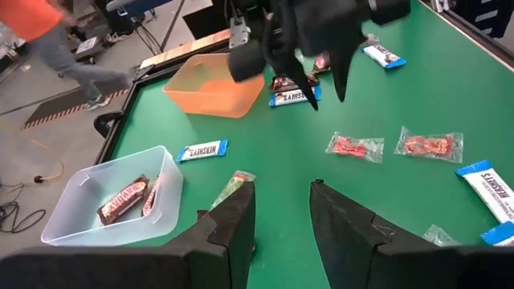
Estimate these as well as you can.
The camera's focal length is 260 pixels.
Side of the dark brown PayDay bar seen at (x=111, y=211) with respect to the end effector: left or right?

It's left for the dark brown PayDay bar seen at (x=111, y=211).

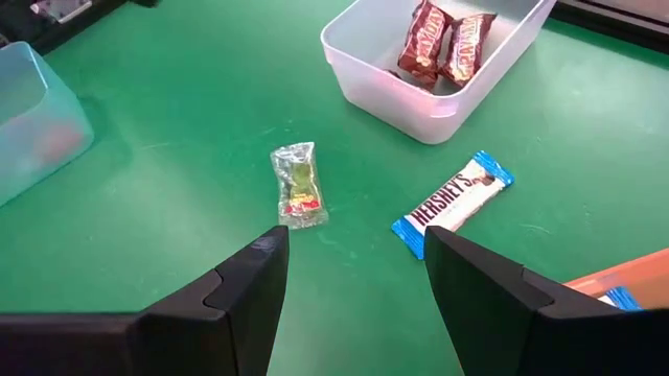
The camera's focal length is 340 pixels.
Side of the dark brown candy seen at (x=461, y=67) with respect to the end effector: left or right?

It's right for the dark brown candy seen at (x=461, y=67).

